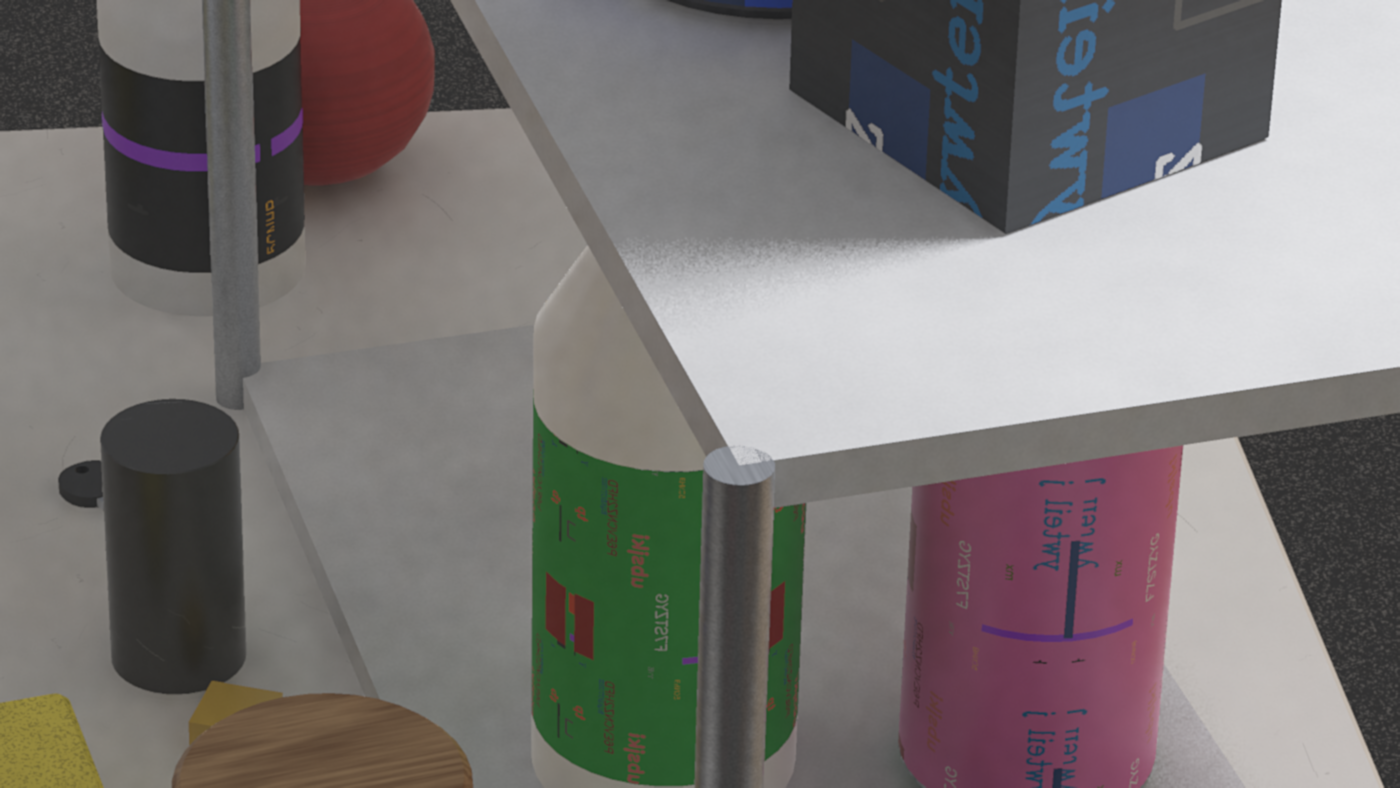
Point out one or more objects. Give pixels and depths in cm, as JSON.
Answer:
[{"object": "can", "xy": [1039, 624], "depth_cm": 120.0}]

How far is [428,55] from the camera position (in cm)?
150.8

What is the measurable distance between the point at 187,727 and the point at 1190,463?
0.31m

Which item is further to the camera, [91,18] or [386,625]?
[91,18]

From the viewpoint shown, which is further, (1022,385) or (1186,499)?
(1186,499)

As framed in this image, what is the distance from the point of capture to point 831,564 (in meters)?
1.34

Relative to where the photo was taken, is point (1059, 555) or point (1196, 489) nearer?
point (1059, 555)

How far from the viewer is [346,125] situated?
148.8 cm

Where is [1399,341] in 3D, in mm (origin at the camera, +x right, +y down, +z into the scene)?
(136, -10, 952)

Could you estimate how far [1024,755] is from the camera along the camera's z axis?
1221 mm

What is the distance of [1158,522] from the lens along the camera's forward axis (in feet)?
3.93

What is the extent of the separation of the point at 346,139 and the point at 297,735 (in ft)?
1.40

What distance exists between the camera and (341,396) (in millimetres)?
1402

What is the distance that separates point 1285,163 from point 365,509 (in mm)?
411

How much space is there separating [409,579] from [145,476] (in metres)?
0.10

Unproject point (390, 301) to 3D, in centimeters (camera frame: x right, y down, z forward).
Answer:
(-9.3, -2.8, 146.7)

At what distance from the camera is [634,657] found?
3.951ft

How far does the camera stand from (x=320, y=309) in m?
1.46
